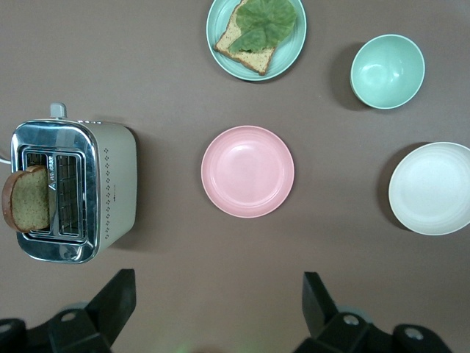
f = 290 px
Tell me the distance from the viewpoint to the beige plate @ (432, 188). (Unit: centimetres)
Depth: 60 centimetres.
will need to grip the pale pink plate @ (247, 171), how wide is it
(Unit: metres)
Approximately 0.20 metres.
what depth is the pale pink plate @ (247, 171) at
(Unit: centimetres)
It's about 63 centimetres away.
